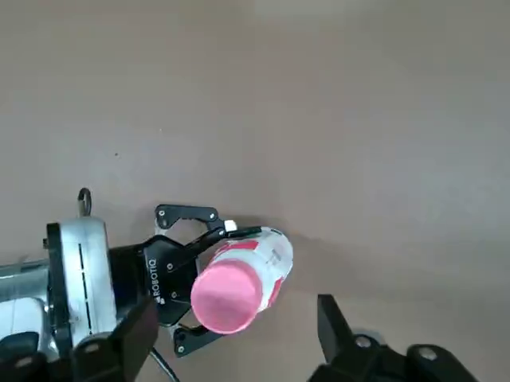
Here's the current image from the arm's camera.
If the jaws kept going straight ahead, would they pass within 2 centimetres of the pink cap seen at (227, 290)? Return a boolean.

true

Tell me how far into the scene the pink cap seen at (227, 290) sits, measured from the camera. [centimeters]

17.5

